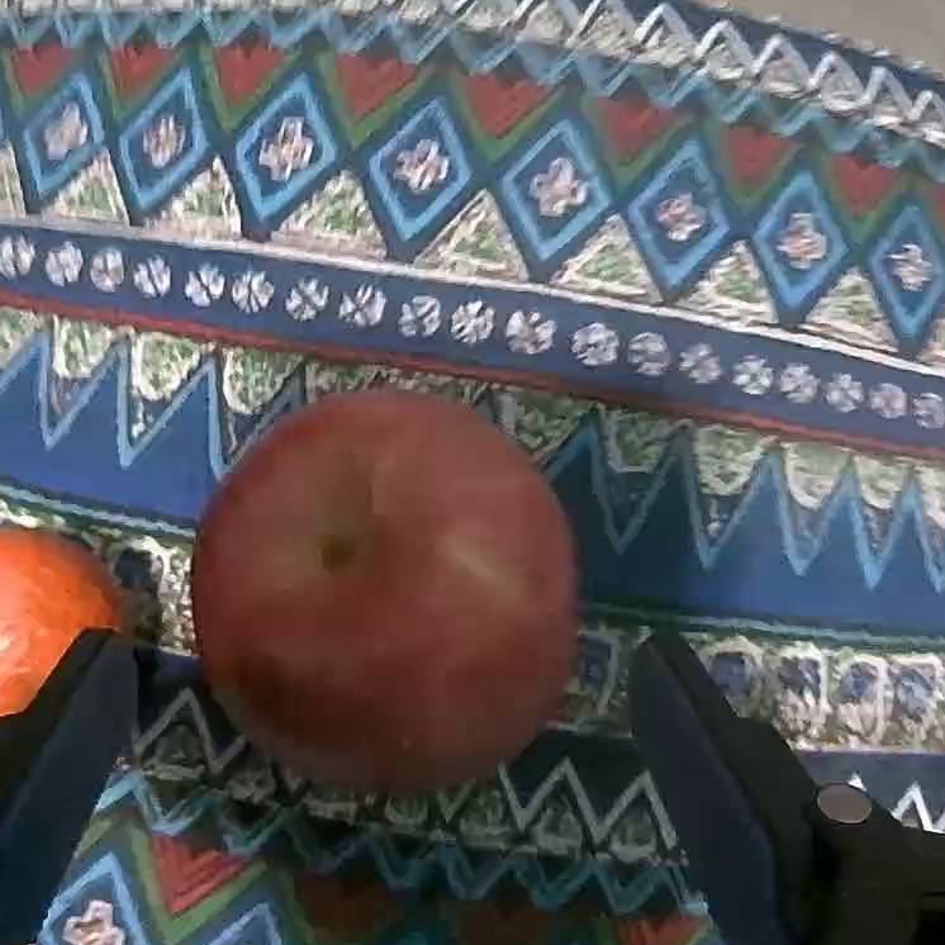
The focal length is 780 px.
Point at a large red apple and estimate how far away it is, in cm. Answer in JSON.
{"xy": [388, 589], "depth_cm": 11.8}
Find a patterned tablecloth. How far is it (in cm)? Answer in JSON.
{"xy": [670, 232], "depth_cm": 19.3}
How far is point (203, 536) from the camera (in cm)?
13.7
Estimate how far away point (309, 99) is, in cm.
19.9
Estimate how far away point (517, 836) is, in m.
0.16
